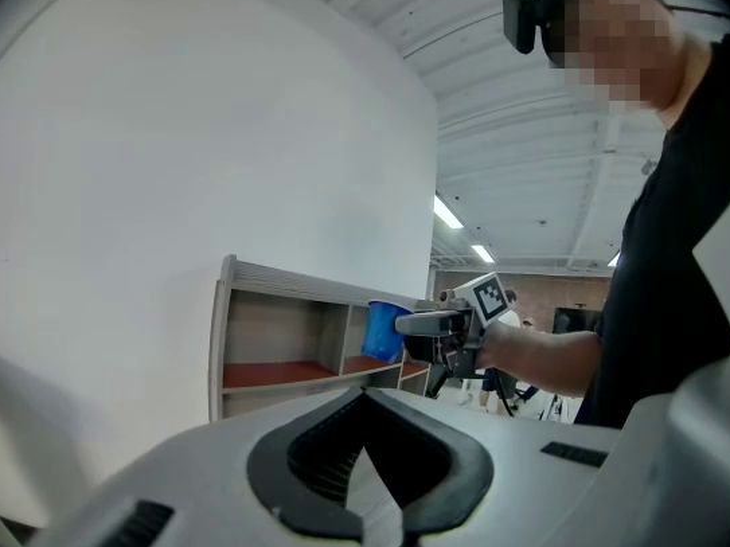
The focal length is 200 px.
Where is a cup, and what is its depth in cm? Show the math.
Location: (383, 329)
Edge pixels: (379, 360), (391, 302)
Span in the image = √((391 − 379)² + (360 − 302)²) = 59 px
Physical span ≈ 8.1 cm
Depth = focal length × physical span / span in the image = 200 × 8.1 / 59 = 27.5 cm
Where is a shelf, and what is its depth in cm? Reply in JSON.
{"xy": [280, 340], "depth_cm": 55.6}
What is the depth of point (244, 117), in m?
0.416
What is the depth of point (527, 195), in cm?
208.9
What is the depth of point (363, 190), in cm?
73.8
